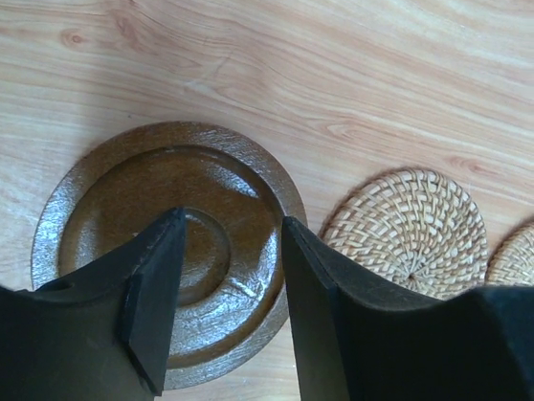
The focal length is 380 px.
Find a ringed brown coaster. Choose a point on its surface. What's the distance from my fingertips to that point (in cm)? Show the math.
Where the fingertips would meet: pixel (231, 221), depth ~ 14.9 cm
Ringed brown coaster: pixel (205, 168), depth ~ 14.9 cm
Forward = object depth - fingertip depth = 14.9 - 14.9 = 0.0 cm
Right of the fingertips ~ -1.1 cm
Down from the fingertips ~ -2.1 cm
Straight-line distance = sqrt(forward**2 + right**2 + down**2) = sqrt(0.0**2 + (-1.1)**2 + (-2.1)**2) = 2.4 cm
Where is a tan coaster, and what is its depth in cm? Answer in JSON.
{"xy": [511, 266], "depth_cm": 20.8}
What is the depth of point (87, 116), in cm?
14.0
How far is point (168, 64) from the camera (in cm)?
14.6
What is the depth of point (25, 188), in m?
0.137
